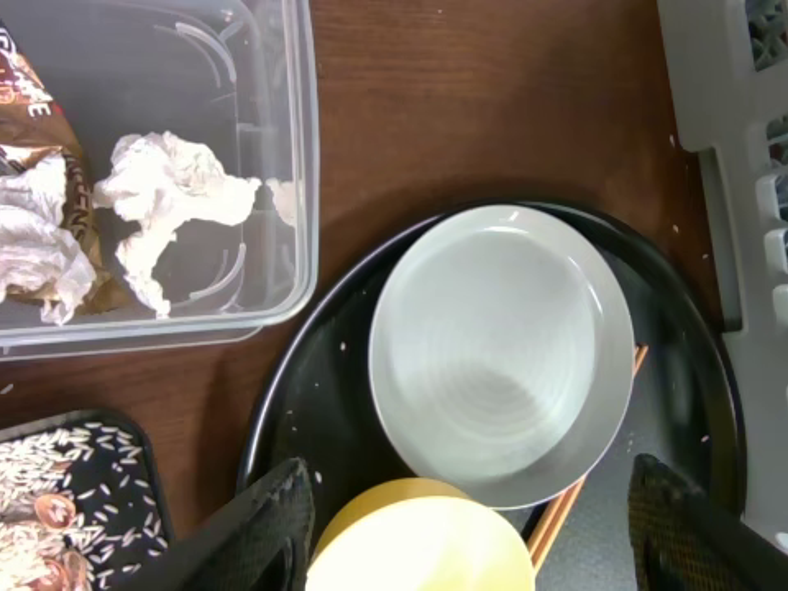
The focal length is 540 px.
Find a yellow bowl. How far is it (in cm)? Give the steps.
Pixel: (412, 539)
Edge pixels: (324, 534), (517, 534)
Apparent span = 517 - 324 = 193 px
Real span ≈ 9.6 cm
Depth = focal length · real span / apparent span = 540 · 9.6 / 193 = 26.9 cm
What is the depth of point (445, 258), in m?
0.34
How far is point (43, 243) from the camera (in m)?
0.21
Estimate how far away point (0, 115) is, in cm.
22.9
